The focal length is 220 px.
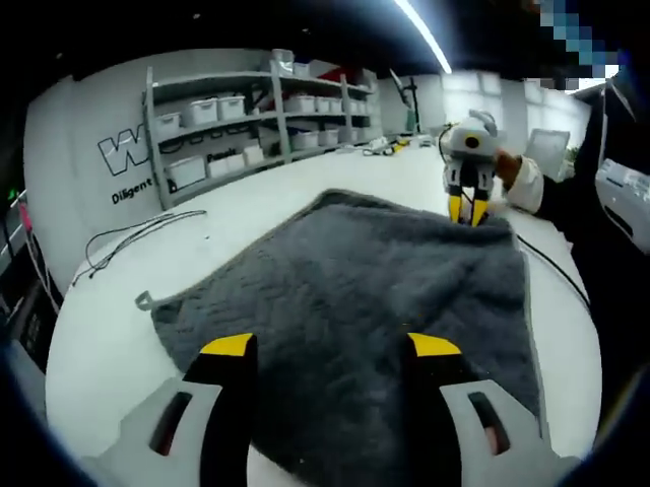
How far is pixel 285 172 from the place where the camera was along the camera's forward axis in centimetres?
89.9

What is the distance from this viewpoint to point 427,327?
0.14 meters

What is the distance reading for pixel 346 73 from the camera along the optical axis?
379.5 centimetres

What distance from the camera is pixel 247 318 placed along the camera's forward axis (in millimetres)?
165

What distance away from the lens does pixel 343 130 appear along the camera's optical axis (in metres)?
3.58

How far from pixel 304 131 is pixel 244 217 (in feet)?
11.70

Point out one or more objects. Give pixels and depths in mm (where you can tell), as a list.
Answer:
- black cable (132, 238)
- white table (254, 218): 420 mm
- grey towel (355, 269): 206 mm
- small loop tag (142, 300)

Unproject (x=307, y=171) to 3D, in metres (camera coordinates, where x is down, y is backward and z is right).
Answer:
(-0.284, -0.823, -0.086)

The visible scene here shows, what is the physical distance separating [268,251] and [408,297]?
6.75 inches

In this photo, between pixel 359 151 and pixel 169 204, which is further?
pixel 169 204

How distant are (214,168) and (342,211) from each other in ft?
7.47

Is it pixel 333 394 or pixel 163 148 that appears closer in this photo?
pixel 333 394

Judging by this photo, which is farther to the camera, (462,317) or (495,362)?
(462,317)

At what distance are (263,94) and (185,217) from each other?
291.6 cm

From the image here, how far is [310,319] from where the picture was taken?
158mm

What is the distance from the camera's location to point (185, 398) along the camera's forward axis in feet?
0.16

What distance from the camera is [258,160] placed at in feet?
8.15

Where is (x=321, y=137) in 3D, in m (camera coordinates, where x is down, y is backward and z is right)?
(-1.717, -3.204, -0.119)
